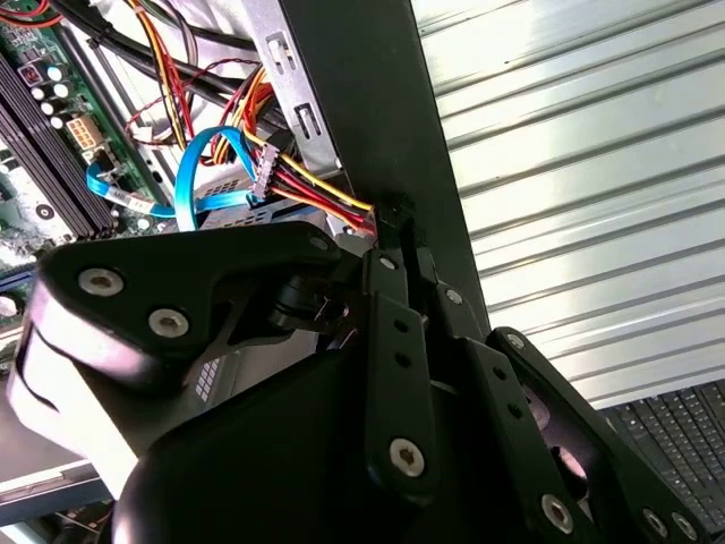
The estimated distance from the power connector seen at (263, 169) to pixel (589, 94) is twenty-seven centimetres.
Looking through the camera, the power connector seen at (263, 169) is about fifteen centimetres away.
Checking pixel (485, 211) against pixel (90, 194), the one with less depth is pixel (90, 194).
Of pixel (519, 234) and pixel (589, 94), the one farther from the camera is pixel (519, 234).
